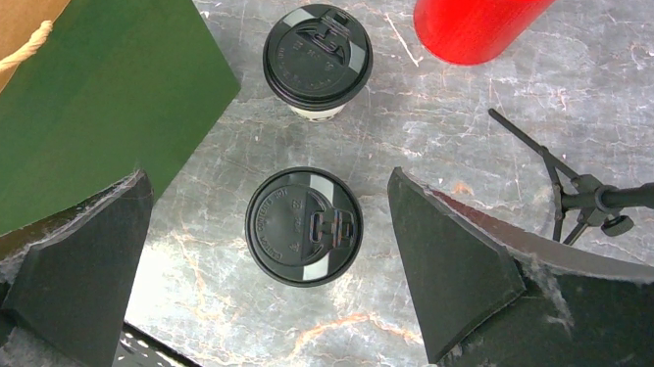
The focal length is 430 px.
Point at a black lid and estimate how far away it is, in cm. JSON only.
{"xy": [302, 210], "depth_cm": 31.3}
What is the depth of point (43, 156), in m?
0.25
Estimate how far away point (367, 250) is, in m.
0.41
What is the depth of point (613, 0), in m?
0.44
